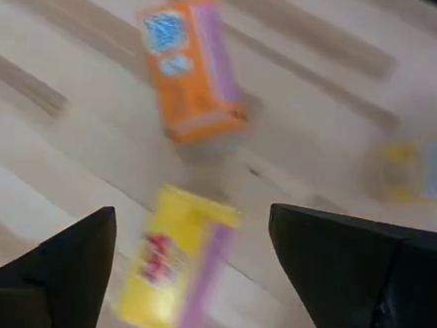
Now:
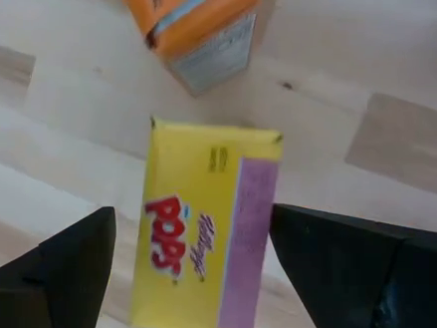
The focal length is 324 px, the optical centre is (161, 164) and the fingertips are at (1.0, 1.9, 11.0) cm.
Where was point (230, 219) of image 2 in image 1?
[198, 256]
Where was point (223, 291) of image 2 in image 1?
[185, 305]
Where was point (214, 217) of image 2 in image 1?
[188, 253]
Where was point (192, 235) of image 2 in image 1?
[176, 260]
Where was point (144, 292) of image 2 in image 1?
[137, 292]
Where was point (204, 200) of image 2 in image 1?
[184, 241]
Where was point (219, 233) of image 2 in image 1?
[189, 264]
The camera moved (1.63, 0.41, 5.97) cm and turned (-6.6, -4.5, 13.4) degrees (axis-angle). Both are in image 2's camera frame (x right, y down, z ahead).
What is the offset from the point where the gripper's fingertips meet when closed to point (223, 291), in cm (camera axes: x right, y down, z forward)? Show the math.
Match in image 1: (185, 305)
Lens distortion: small
With the camera's turn undone = (185, 305) rotated by (6.6, 4.5, -13.4) degrees = (236, 252)
Shift in y = 252 − 291 = -39 px
Pixels from centre = 252 − 164 = 88 px
Depth = (focal length × move down − pixels from centre × move ahead) ÷ shift = (324 × 0.41 − 88 × 5.97) ÷ (-39) = (132.84 − 525.36) ÷ (-39) = -392.52 ÷ (-39) = 10.1 cm
Right of the camera = (x − centre x) × depth ÷ focal length = (223 − 161) × 10.1 ÷ 324 = 1.9 cm
Down from the camera = (y − centre y) × depth ÷ focal length = (291 − 164) × 10.1 ÷ 324 = 4.0 cm
Offset = (right, down, depth) − fingertips = (1.9, 4.0, 10.1) − (1.0, 1.9, 11.0) = (0.9, 2.1, -0.9) cm
Would the fingertips close on that exact spot? maybe
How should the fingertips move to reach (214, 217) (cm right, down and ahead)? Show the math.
Match in image 1: (188, 253)
Lens distortion: small
With the camera's turn undone = (188, 253) rotated by (6.6, 4.5, -13.4) degrees = (228, 204)
Shift in x = 228 − 214 = 14 px
Pixels from centre = 228 − 161 = 67 px
Depth = (focal length × move right − pixels from centre × move ahead) ÷ shift = (324 × 1.63 − 67 × 5.97) ÷ 14 = (528.12 − 399.99) ÷ 14 = 128.13 ÷ 14 = 9.2 cm
Right of the camera = (x − centre x) × depth ÷ focal length = (214 − 161) × 9.2 ÷ 324 = 1.5 cm
Down from the camera = (y − centre y) × depth ÷ focal length = (217 − 164) × 9.2 ÷ 324 = 1.5 cm
Offset = (right, down, depth) − fingertips = (1.5, 1.5, 9.2) − (1.0, 1.9, 11.0) = (0.5, -0.4, -1.8) cm
Would the fingertips close on that exact spot? yes
